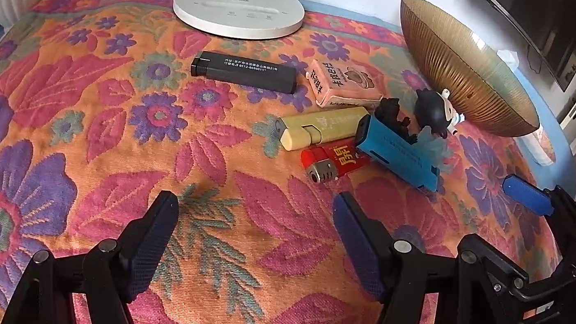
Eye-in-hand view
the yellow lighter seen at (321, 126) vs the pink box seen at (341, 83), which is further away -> The pink box
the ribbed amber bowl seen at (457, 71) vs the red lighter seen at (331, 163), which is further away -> The ribbed amber bowl
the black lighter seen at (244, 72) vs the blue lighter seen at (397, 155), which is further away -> The black lighter
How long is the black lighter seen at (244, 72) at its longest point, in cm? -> 8.1 cm
